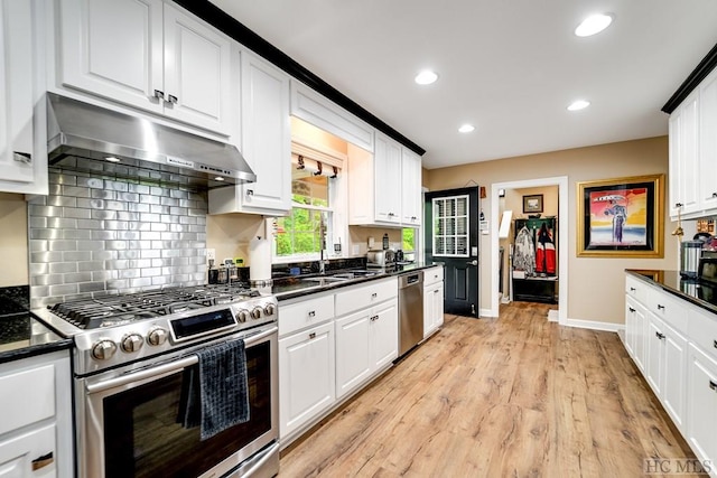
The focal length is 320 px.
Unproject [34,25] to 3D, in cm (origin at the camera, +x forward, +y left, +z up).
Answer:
(121, 121, 80)

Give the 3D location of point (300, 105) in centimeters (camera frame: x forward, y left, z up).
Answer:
(238, 42, 98)

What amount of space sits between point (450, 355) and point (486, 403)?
0.99 m

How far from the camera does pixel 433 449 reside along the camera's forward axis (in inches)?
75.0

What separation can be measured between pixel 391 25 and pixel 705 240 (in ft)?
10.3

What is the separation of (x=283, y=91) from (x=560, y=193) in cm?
413

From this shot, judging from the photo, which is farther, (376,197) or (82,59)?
(376,197)

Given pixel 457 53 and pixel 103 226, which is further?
pixel 457 53

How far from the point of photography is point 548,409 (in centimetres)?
234

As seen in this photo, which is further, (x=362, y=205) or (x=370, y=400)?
(x=362, y=205)

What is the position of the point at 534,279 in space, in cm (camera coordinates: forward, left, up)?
(612, -334, -76)

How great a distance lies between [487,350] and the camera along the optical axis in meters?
3.53

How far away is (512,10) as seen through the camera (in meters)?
1.79

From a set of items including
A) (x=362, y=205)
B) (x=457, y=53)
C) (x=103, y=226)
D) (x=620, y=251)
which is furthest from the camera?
(x=620, y=251)

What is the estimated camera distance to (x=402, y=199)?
3.91m

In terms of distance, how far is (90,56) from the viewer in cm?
132

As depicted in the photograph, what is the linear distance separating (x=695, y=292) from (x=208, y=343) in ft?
8.85

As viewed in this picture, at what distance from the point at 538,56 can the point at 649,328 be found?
2.20m

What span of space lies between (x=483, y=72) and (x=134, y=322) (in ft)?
8.79

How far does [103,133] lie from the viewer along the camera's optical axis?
1.28 metres

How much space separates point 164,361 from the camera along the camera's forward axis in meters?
1.23

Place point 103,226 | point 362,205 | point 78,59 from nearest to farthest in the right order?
point 78,59 < point 103,226 < point 362,205

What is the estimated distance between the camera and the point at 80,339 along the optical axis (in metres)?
1.02
